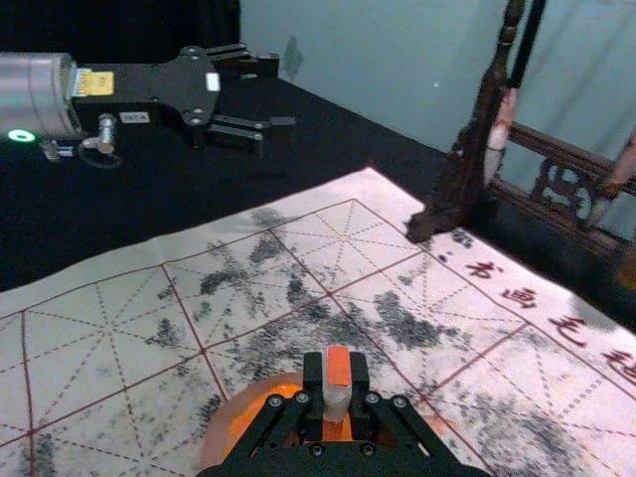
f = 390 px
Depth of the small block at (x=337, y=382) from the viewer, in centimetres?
14.7 cm
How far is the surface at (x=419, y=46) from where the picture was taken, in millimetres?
468 mm
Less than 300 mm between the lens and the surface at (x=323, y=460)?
yes
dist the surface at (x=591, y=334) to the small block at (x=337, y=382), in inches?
8.3 in
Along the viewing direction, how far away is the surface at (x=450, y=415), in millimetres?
219 mm
